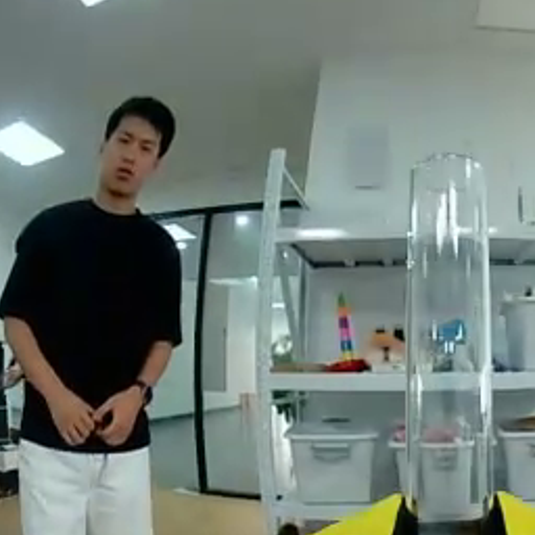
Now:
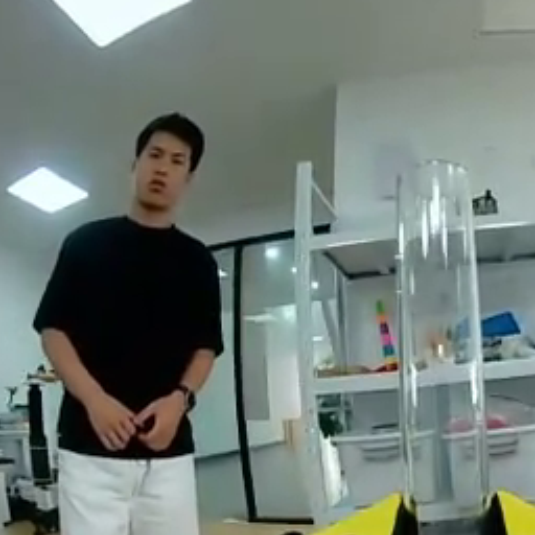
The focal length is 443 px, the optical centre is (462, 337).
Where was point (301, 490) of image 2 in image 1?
[253, 465]
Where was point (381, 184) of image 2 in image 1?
[357, 173]
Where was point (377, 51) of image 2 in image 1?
[366, 34]
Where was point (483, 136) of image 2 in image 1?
[464, 133]
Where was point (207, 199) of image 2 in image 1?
[182, 164]
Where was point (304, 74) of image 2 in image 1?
[289, 49]
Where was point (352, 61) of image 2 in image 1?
[339, 42]
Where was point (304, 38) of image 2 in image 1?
[293, 14]
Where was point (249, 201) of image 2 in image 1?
[224, 166]
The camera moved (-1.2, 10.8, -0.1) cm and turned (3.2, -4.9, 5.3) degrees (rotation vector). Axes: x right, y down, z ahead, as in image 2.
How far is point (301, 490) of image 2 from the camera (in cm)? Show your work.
Match in image 1: (253, 465)
Lens distortion: too large to triangulate
Depth ≈ 305.1 cm
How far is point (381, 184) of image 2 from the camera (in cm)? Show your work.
Match in image 1: (357, 173)
Lens distortion: too large to triangulate
Depth ≈ 193.0 cm
